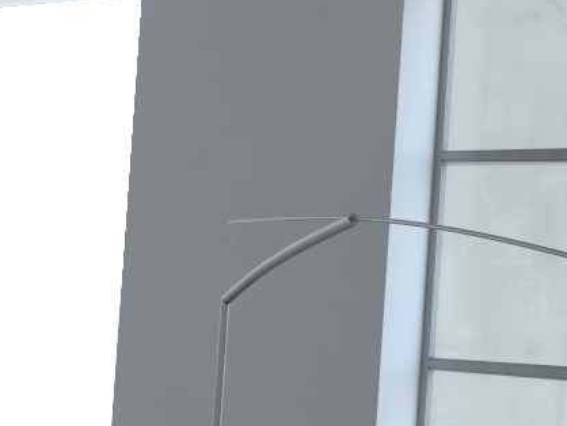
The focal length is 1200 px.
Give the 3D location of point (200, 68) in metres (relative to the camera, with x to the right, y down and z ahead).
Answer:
(-0.31, -0.55, 4.70)

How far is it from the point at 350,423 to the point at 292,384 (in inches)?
10.9

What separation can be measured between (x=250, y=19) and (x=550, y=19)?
1374cm

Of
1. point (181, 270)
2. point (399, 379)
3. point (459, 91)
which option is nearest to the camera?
point (399, 379)

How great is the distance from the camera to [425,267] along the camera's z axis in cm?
443

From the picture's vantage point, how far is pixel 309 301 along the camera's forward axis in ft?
14.2

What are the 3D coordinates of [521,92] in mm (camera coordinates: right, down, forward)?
(3417, -1723, 17253)

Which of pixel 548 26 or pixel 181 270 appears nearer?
pixel 181 270

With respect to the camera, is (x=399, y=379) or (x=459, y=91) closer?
(x=399, y=379)

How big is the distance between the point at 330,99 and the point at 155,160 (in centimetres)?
80

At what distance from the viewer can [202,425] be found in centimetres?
449

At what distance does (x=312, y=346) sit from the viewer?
4284mm

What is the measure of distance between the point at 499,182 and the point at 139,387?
498 inches

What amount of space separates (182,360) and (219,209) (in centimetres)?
59

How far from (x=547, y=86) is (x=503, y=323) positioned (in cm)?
369

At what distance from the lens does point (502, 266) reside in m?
16.3

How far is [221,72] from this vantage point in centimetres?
464

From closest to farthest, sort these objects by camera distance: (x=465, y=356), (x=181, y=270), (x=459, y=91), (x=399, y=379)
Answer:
(x=399, y=379) → (x=181, y=270) → (x=465, y=356) → (x=459, y=91)

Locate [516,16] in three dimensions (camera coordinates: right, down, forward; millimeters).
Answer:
(3295, -2769, 17108)

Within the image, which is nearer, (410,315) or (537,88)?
(410,315)

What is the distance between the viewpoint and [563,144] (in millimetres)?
17528

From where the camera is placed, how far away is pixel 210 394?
4492 mm

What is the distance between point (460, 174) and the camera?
54.7ft
